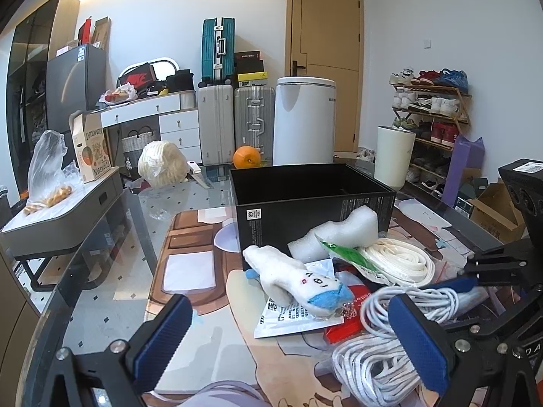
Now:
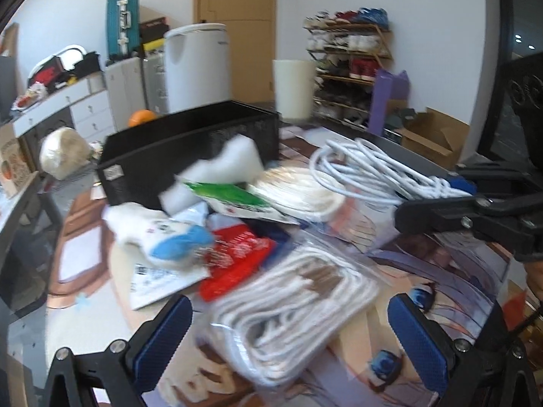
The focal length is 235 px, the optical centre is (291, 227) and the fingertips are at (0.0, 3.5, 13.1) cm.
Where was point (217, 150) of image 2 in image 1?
[344, 215]
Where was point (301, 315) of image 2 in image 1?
[407, 360]
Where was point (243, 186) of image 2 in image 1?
[358, 250]
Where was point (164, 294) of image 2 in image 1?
[294, 331]
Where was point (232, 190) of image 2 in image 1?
[355, 255]
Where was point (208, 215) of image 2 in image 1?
[335, 272]
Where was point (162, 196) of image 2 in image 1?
[292, 245]
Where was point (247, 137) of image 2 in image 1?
[371, 209]
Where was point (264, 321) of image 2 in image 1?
[381, 361]
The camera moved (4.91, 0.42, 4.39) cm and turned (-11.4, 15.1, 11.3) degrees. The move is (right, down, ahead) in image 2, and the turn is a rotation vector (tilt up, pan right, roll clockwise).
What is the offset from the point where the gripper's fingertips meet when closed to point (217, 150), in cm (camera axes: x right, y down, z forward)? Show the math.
Same point in image 1: (344, 215)
Lens distortion: too large to triangulate
Depth ~ 18.7 cm
Right of the camera ~ -6.4 cm
Down from the camera ~ -6.6 cm
Offset = (right, down, depth) - fingertips = (-6.4, -6.6, 18.7) - (0.0, 3.5, 13.1) = (-6.4, -10.1, 5.6) cm
Would closing now pinch that exact spot? no
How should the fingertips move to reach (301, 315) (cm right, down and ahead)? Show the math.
Same point in image 1: (407, 360)
Lens distortion: too large to triangulate
Depth ~ 11.5 cm
Right of the camera ~ 0.5 cm
Down from the camera ~ 4.6 cm
Offset = (right, down, depth) - fingertips = (0.5, 4.6, 11.5) - (0.0, 3.5, 13.1) = (0.5, 1.1, -1.6) cm
Would closing now pinch that exact spot? yes
